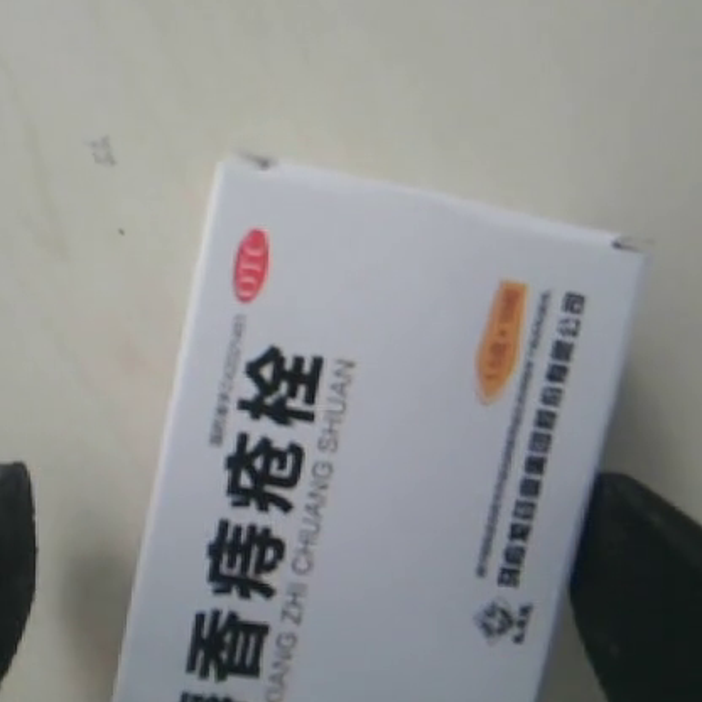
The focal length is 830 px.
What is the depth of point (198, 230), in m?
0.131
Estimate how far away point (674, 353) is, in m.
0.145
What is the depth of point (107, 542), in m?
0.136
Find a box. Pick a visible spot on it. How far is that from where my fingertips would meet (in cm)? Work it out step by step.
Where the fingertips would meet: at (318, 528), depth ≈ 12.0 cm
Box: at (402, 356), depth ≈ 10.6 cm
Forward = object depth - fingertip depth = 10.6 - 12.0 = -1.4 cm
Right of the fingertips ≈ 1.1 cm
Down from the fingertips ≈ -2.5 cm
Straight-line distance = √(forward² + right² + down²) = √((-1.4)² + 1.1² + (-2.5)²) = 3.1 cm
